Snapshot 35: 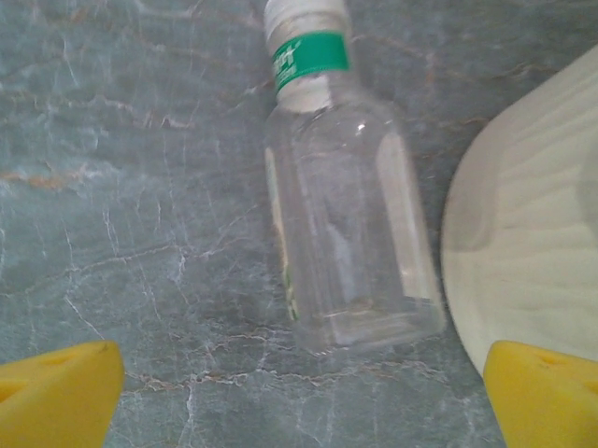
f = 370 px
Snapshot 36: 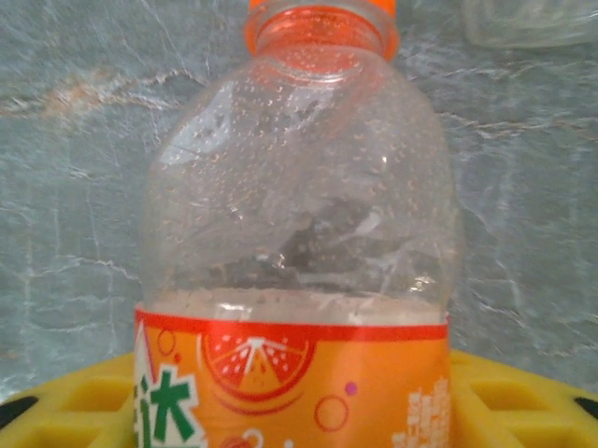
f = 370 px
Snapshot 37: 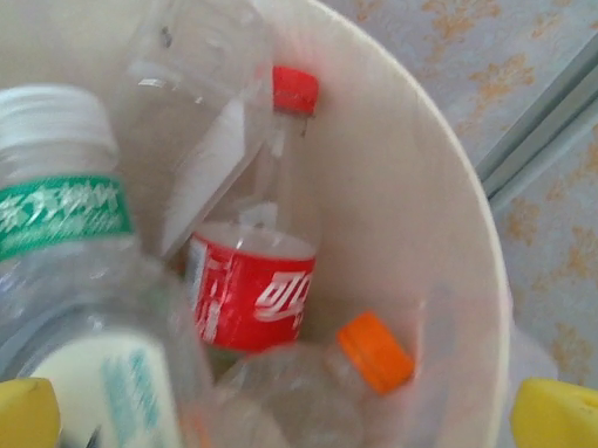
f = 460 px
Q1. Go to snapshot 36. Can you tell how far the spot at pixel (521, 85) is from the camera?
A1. 115 millimetres

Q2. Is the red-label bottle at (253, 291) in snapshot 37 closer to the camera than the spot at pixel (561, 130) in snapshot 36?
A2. no

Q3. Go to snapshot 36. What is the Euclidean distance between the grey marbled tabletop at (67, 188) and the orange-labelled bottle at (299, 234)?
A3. 75 millimetres

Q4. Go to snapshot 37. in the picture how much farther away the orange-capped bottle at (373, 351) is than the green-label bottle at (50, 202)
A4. 50 millimetres

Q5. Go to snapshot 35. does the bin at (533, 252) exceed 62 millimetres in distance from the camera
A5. yes

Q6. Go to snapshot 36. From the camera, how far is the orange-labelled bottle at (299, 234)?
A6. 66 millimetres

